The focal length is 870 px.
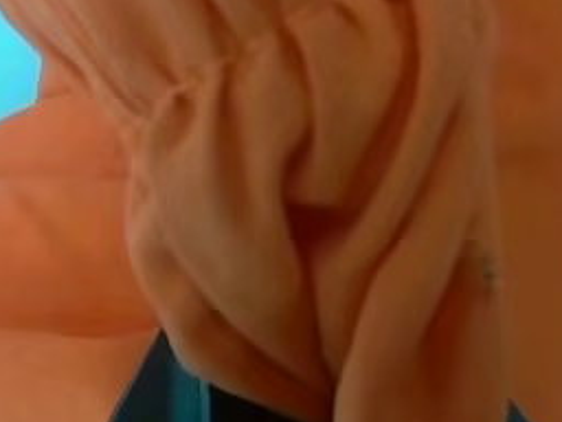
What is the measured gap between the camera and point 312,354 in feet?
0.206

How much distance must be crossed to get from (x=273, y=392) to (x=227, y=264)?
11mm

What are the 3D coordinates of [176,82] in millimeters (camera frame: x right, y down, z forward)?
(-8, -9, 63)

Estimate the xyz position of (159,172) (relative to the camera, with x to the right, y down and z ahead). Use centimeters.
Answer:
(-0.9, -0.3, 6.2)

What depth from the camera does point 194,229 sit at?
0.061 meters

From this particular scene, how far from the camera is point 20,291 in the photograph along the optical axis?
4.10 inches

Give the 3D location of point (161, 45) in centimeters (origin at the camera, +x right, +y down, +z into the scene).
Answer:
(-0.9, -1.2, 6.2)

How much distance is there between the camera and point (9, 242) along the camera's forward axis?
106 millimetres

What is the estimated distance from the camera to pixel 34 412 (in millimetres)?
96

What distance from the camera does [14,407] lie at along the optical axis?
96 mm

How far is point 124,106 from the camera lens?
6.7cm

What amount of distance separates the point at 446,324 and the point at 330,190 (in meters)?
0.012

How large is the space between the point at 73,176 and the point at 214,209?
0.180 feet

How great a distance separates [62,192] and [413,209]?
2.38 inches

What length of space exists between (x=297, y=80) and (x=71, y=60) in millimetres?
20

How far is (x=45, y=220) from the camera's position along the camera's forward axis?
107mm

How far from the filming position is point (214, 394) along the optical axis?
2.55 inches
